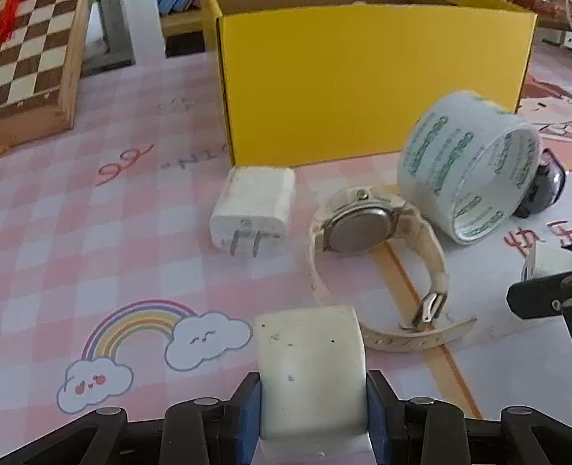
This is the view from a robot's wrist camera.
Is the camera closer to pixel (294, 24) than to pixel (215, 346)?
nope

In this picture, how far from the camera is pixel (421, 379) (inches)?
7.6 inches

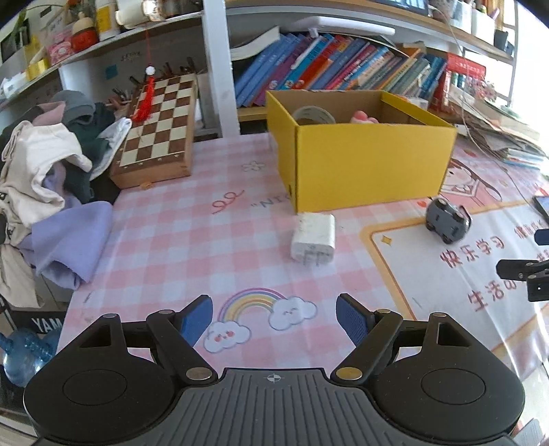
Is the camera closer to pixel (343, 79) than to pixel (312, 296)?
nope

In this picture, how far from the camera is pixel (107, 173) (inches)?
15.3 inches

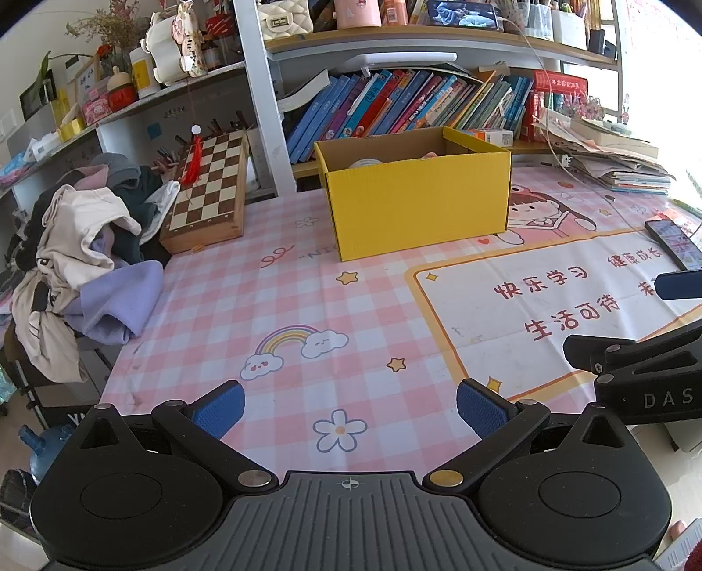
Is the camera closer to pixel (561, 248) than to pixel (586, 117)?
yep

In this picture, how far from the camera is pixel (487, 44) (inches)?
22.5 inches

